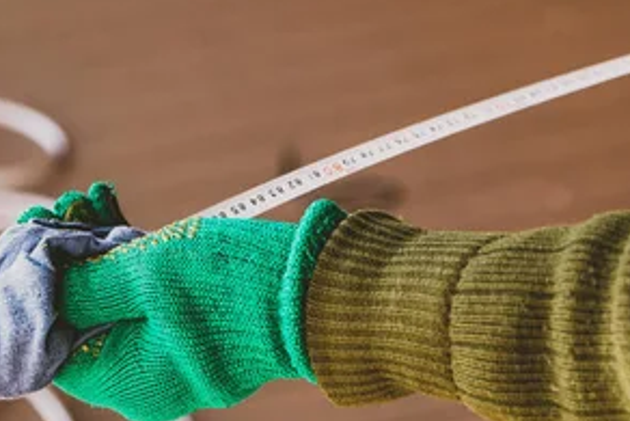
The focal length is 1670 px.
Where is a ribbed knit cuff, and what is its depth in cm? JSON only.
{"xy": [385, 309], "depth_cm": 74.3}
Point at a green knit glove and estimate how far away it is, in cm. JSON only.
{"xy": [193, 314], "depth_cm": 81.3}
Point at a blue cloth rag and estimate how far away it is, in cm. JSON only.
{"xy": [20, 307], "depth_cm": 81.7}
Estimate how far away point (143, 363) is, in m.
0.844
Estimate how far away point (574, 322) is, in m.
0.686
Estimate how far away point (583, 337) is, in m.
0.684
